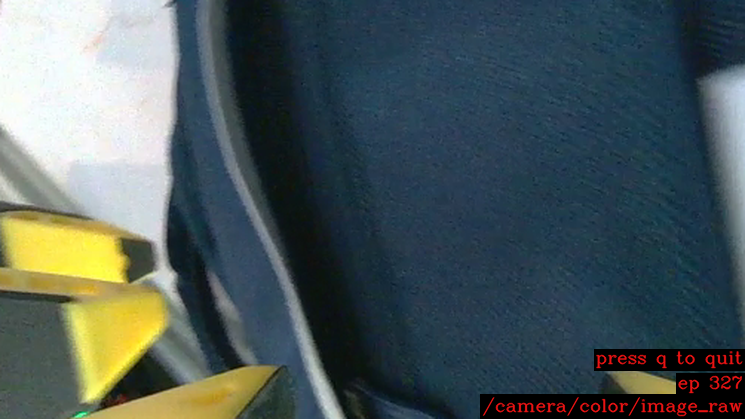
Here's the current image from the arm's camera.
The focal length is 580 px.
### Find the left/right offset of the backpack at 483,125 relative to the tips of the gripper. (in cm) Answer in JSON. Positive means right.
{"right_cm": 1.0}

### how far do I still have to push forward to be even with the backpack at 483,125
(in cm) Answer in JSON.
{"result_cm": 6.3}

